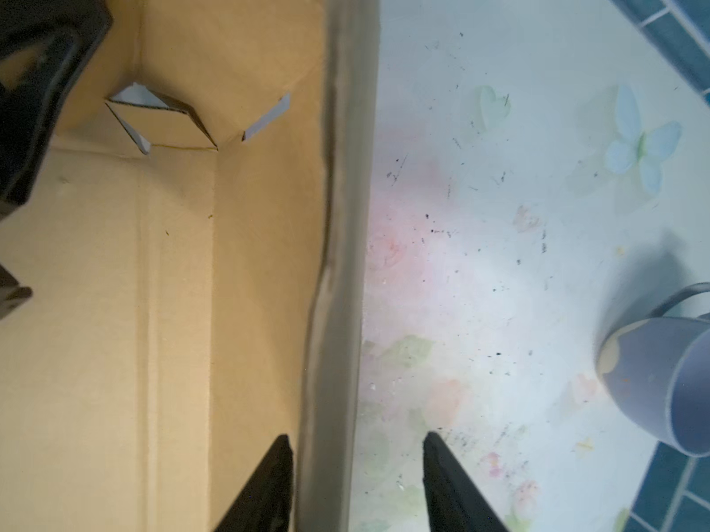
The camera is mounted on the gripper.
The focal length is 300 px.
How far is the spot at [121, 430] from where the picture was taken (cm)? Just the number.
20.8
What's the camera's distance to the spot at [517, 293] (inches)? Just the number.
11.9
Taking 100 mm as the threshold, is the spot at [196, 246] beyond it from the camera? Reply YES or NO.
YES
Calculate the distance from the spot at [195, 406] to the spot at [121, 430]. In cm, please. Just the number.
4.9
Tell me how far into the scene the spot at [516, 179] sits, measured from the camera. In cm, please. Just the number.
29.3
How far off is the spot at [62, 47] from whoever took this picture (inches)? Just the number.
4.0
